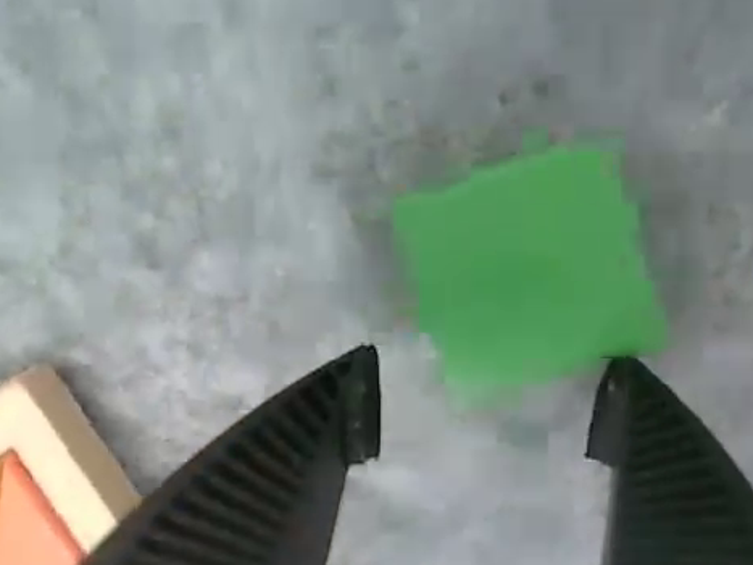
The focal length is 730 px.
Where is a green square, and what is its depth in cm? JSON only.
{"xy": [524, 263], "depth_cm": 12.1}
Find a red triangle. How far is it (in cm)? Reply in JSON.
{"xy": [34, 549], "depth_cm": 13.9}
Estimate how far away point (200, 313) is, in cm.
13.8
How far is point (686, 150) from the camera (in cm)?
12.0
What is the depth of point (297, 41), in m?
0.12
